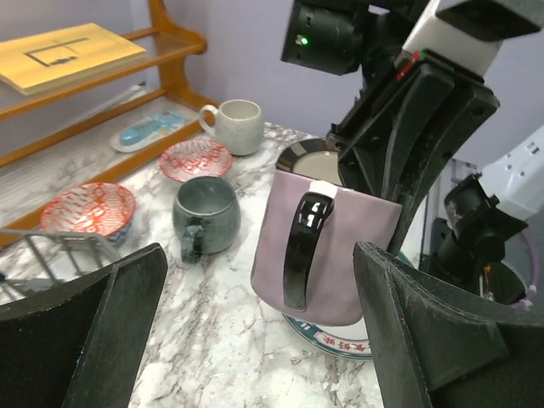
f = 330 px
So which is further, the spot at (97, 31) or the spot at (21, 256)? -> Comparing how far the spot at (97, 31) and the spot at (21, 256) are from the camera, the farther is the spot at (97, 31).
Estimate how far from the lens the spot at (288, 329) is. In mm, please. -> From the viewpoint of this photo, the spot at (288, 329) is 413 millimeters away.
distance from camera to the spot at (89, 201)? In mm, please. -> The distance from the camera to the spot at (89, 201) is 495 millimeters.
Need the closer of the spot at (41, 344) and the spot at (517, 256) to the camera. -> The nearer to the camera, of the spot at (41, 344) and the spot at (517, 256), is the spot at (41, 344).
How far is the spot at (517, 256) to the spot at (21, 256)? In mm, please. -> The estimated distance from the spot at (21, 256) to the spot at (517, 256) is 747 millimeters.
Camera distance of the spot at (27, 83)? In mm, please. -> The spot at (27, 83) is at a depth of 467 millimeters.
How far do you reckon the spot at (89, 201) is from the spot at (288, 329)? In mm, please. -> Measured point to point, the spot at (89, 201) and the spot at (288, 329) are 345 millimeters apart.
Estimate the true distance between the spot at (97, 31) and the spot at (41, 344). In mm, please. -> Going straight from the spot at (97, 31) to the spot at (41, 344) covers 704 millimeters.
